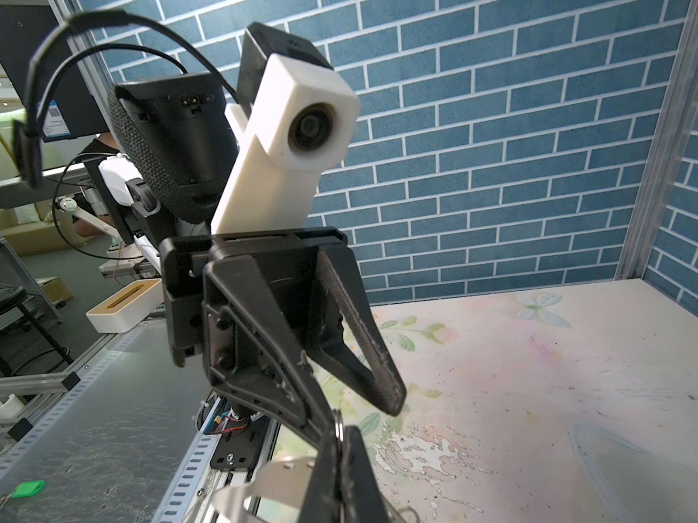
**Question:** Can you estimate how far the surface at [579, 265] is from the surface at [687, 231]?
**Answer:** 17.0 cm

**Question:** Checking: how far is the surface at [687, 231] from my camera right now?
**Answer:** 56.1 cm

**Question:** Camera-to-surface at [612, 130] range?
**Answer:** 57.3 cm

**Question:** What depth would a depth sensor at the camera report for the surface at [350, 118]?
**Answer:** 11.9 cm

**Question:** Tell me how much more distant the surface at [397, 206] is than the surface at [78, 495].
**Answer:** 23.9 cm

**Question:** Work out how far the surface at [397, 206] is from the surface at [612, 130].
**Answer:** 40.5 cm

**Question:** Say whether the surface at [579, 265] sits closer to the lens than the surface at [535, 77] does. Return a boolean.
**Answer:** False

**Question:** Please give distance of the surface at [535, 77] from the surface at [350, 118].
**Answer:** 59.0 cm

